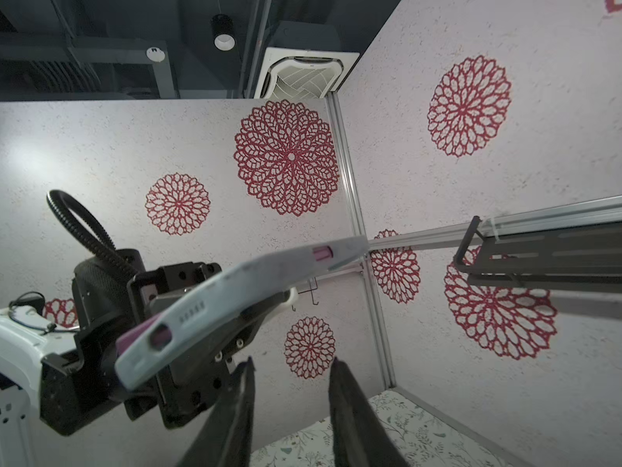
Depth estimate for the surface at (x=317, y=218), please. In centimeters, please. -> 88 cm
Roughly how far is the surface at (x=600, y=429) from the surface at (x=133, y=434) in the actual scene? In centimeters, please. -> 92 cm
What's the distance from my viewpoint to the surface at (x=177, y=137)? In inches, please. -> 29 in
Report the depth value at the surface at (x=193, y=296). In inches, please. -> 3 in
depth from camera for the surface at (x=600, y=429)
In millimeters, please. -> 437 mm
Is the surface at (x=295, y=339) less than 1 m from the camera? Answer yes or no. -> yes
